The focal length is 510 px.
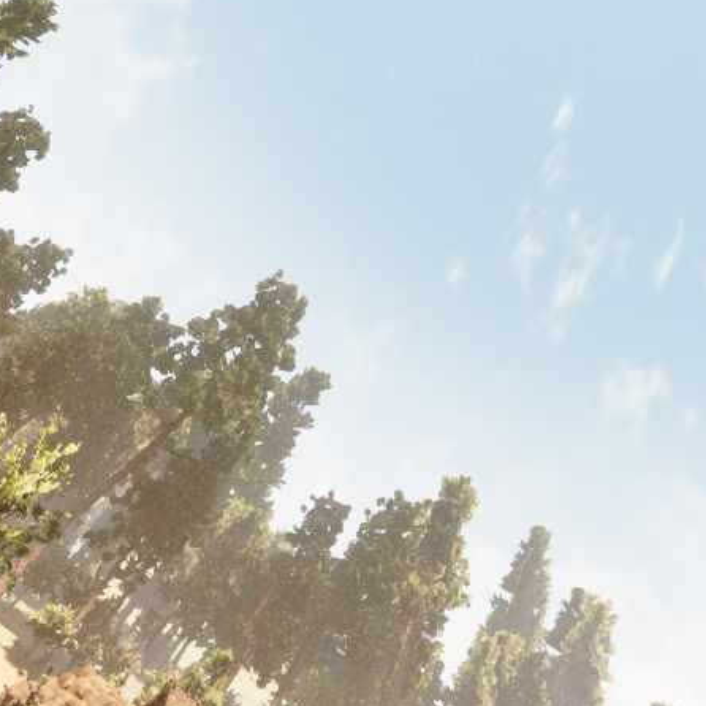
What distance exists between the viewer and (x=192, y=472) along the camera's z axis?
7072 centimetres

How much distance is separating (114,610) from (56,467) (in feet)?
133

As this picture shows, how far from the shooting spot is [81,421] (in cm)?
6724

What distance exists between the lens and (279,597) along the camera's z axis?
72127 mm

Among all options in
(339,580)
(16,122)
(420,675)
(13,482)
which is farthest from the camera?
(339,580)

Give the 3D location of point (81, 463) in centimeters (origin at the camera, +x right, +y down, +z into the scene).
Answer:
(-3560, 1404, 6719)

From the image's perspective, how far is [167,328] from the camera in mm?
74732

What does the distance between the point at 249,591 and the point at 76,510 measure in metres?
30.4

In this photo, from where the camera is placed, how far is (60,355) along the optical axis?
60.5m

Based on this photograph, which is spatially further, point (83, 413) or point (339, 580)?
point (339, 580)

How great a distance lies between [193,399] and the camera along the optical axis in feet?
205

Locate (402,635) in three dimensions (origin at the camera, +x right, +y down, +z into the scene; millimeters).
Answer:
(7527, 42930, 82620)

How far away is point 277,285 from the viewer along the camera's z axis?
77116 mm

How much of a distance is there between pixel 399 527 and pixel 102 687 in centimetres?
5862

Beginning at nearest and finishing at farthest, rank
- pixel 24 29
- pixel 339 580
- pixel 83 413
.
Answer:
pixel 24 29 < pixel 83 413 < pixel 339 580

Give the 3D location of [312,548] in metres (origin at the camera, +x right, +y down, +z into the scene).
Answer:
(-6.26, 29.17, 79.90)

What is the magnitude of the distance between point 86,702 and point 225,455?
45782 millimetres

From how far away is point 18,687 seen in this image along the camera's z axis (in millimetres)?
27415

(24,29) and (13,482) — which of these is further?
(24,29)

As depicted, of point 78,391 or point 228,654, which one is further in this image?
point 78,391

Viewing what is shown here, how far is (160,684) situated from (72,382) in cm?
3931

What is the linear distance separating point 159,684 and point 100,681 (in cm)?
4550

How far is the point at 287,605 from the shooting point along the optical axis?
235 ft
